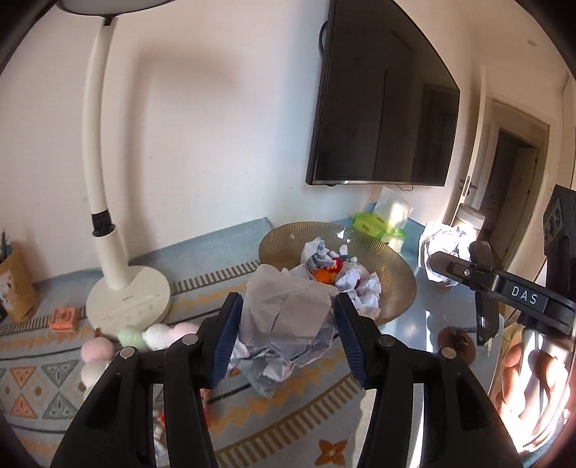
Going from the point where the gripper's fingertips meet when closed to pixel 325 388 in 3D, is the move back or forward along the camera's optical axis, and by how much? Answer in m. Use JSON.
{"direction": "forward", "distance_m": 0.096}

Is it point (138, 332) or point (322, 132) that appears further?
point (322, 132)

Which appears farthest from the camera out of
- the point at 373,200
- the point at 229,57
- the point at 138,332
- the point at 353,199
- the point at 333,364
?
the point at 373,200

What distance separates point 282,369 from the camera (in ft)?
0.66

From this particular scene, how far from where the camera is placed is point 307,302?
101 mm

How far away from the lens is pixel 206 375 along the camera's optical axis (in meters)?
0.06

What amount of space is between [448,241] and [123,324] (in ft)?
1.46

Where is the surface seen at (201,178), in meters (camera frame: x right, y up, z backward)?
(-0.155, 0.113, -0.375)

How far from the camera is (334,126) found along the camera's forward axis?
0.36 metres

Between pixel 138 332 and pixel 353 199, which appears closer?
pixel 138 332

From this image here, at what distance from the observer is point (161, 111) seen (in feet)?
0.89

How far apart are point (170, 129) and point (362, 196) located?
1.958 ft

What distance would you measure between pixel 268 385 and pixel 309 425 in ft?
0.23

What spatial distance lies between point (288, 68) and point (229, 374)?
0.53m

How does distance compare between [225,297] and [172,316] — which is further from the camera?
[225,297]

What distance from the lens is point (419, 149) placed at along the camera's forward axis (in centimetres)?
59.4

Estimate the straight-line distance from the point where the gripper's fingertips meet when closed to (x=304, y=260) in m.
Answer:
0.26

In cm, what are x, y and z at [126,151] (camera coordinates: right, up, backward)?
(-25.6, 14.3, -26.8)

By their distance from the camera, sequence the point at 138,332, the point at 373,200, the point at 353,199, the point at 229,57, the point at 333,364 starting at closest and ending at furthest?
the point at 138,332
the point at 333,364
the point at 229,57
the point at 353,199
the point at 373,200

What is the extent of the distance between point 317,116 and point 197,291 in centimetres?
36.5

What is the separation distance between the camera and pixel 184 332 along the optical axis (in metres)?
0.22

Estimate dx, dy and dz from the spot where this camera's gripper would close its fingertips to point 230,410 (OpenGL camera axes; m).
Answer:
(-0.061, -0.155, -0.057)

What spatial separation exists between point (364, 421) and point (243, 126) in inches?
19.54

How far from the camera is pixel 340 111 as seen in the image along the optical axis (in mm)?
353

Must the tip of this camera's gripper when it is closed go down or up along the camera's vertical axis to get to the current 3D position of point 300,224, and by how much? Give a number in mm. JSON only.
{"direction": "up", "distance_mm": 68}

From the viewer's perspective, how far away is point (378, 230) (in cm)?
51.5

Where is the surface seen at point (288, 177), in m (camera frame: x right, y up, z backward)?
(0.008, 0.143, -0.490)
